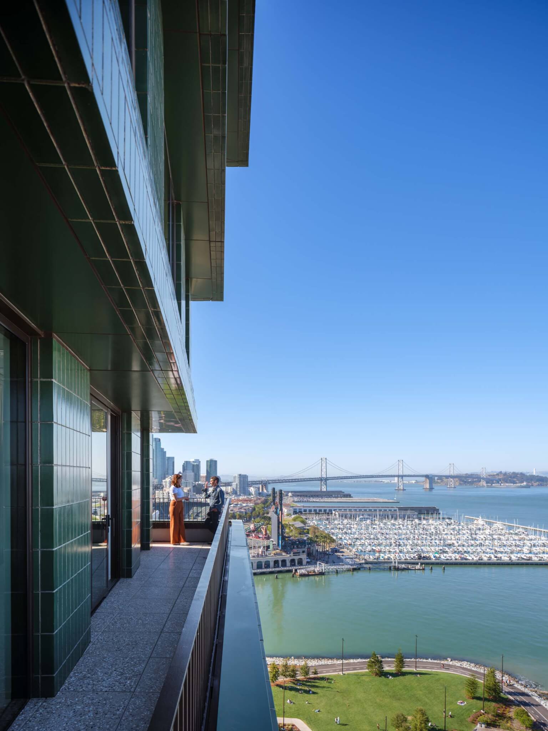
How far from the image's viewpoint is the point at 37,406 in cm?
399

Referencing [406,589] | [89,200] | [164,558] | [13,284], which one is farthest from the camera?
[406,589]

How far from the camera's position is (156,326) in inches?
142

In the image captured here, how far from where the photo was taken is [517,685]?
1788 inches

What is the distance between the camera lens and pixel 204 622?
117 inches

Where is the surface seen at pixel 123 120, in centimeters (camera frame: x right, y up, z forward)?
(-53, 86, 181)

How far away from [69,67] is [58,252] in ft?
4.00

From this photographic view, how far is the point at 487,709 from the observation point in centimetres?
3997

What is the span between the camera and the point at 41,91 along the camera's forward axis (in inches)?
51.0

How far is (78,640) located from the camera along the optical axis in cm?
466

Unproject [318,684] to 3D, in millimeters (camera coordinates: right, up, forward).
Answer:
(3623, -26242, 42656)

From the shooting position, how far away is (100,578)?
6.66 metres

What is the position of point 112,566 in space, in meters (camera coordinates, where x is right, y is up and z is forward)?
(-2.44, -3.04, 7.85)

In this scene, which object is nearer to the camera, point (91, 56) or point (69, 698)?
point (91, 56)

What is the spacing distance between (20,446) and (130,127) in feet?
9.02

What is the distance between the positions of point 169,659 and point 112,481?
363cm

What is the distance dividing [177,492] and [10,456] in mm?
6836

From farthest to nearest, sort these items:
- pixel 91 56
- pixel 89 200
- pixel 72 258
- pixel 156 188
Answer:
pixel 156 188
pixel 72 258
pixel 89 200
pixel 91 56

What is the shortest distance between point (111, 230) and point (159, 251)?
101 centimetres

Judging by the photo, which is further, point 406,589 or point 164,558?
point 406,589

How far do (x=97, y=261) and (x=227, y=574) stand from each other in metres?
4.55

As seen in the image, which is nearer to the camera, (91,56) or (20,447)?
(91,56)

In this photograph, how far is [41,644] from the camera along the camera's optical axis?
3918 millimetres
